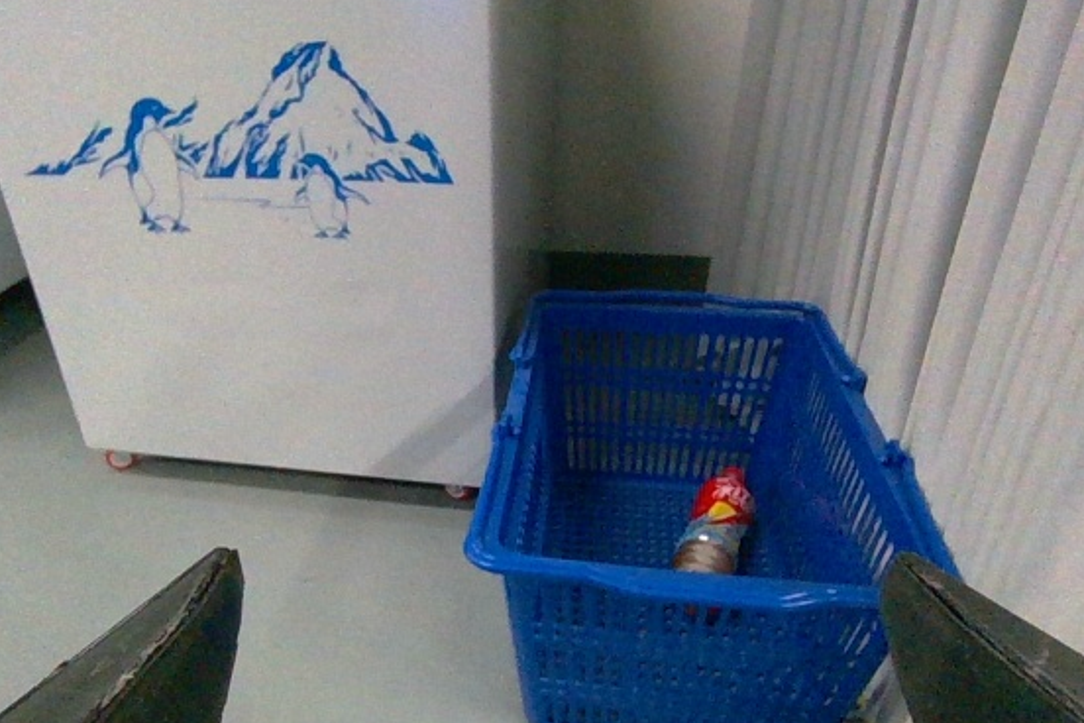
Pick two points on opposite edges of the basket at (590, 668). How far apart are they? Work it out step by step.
Physical size: about 32.2 cm
Opposite edges: (482, 494), (952, 555)
Apparent size = sqrt((952 - 482)^2 + (555 - 494)^2) = 474 px
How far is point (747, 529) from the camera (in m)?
0.813
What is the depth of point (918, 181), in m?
0.567
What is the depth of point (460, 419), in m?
0.840
